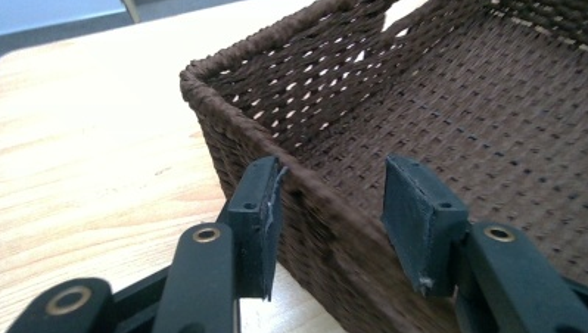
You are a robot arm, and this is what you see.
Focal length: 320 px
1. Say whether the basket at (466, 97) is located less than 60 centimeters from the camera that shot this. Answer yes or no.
Yes.
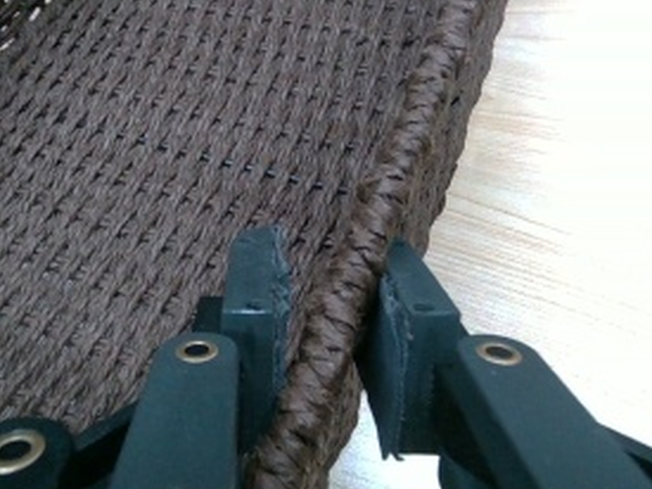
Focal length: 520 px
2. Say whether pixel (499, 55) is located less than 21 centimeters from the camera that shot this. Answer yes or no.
No.
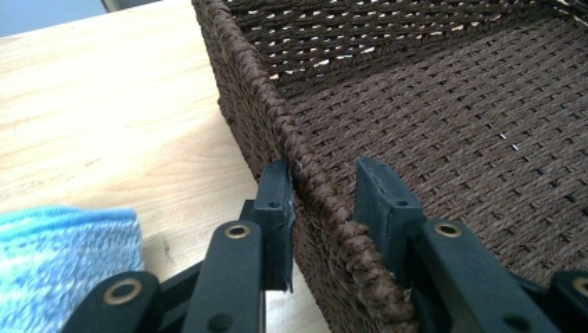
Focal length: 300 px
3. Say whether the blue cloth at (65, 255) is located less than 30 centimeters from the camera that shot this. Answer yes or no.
Yes.
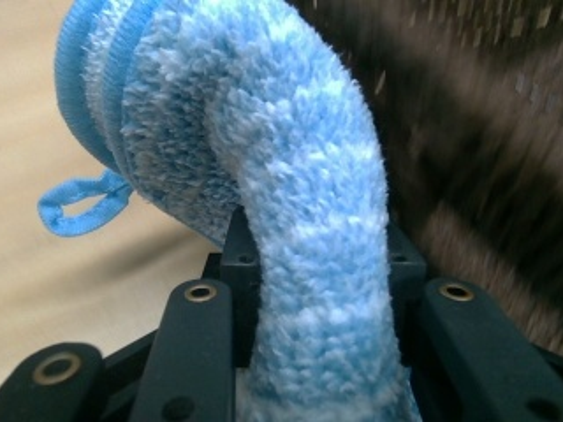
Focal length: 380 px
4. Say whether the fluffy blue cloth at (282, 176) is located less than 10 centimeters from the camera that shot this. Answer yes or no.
Yes.
